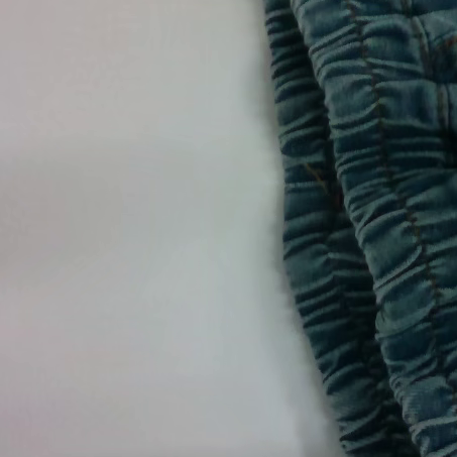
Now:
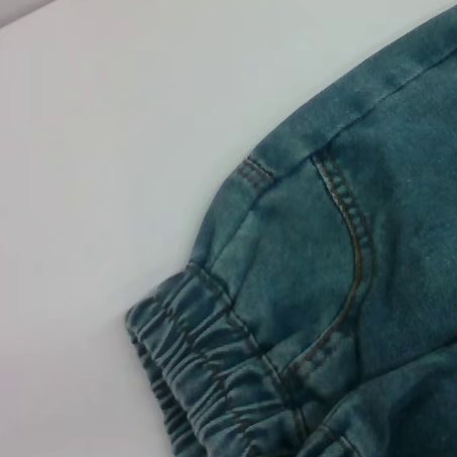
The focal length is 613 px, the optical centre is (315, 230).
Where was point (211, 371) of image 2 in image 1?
[349, 11]
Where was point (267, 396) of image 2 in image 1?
[409, 60]
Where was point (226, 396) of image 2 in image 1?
[361, 43]
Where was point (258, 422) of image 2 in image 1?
[393, 80]
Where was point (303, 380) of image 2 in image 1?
[455, 60]
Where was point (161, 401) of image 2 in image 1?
[276, 37]
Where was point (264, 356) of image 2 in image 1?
[416, 17]
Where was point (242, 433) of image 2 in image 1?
[371, 86]
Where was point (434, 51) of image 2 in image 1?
out of view
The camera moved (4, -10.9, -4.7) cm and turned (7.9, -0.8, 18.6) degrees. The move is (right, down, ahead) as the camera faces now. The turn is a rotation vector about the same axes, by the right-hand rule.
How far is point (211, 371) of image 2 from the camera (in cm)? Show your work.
In image 1: (349, 11)
Lens distortion: small
With the camera's turn undone = (349, 11) rotated by (-7.9, 0.8, -18.6) degrees = (300, 100)
Parallax in y = 100 - 371 = -271 px
Pixels from centre = 100 - 230 = -130 px
Depth = (focal length * move down - pixels from centre * move ahead) / parallax = (613 * (-10.9) - (-130) * (-4.7)) / (-271) = (-6681.7 - 611) / (-271) = -7292.7 / (-271) = 26.9 cm
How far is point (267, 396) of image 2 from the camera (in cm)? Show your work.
In image 1: (409, 60)
Lens distortion: small
With the camera's turn undone = (409, 60) rotated by (-7.9, 0.8, -18.6) degrees = (371, 125)
Parallax in y = 125 - 396 = -271 px
Pixels from centre = 125 - 230 = -105 px
Depth = (focal length * move down - pixels from centre * move ahead) / parallax = (613 * (-10.9) - (-105) * (-4.7)) / (-271) = (-6681.7 - 493.5) / (-271) = -7175.2 / (-271) = 26.5 cm
